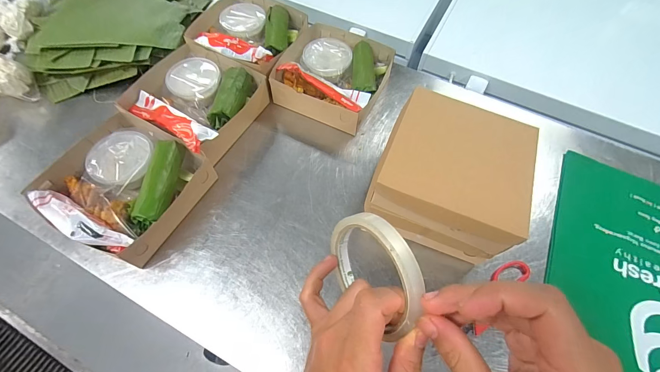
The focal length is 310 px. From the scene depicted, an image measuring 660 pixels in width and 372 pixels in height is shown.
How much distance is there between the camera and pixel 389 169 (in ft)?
1.399

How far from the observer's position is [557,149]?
25.05 inches

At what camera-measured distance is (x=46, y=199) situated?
1.576 feet

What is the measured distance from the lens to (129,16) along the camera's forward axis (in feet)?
2.338

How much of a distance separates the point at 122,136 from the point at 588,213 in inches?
33.42

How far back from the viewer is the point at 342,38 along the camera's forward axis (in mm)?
707

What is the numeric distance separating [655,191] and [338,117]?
0.632m

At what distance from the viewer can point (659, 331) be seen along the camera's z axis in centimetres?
47.3

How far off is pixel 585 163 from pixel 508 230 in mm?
397

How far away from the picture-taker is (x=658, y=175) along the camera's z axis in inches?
24.35

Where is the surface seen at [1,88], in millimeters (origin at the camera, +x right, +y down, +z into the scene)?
(-653, -194, 611)

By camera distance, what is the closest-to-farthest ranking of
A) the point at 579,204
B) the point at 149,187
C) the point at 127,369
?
the point at 149,187
the point at 579,204
the point at 127,369

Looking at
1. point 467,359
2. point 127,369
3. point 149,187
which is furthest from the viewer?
point 127,369

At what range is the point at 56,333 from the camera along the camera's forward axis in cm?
124.7

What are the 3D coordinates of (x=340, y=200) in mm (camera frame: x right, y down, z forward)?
(19, 27, 565)

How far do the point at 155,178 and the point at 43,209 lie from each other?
164 mm

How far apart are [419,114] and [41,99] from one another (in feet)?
2.533

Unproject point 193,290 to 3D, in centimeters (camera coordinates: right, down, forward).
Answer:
(-21.2, 16.2, 47.8)

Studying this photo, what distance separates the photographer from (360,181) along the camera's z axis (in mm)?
585

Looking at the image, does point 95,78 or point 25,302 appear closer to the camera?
point 95,78

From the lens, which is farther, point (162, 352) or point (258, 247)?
point (162, 352)

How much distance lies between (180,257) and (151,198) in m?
0.108

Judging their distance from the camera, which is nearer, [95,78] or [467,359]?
[467,359]
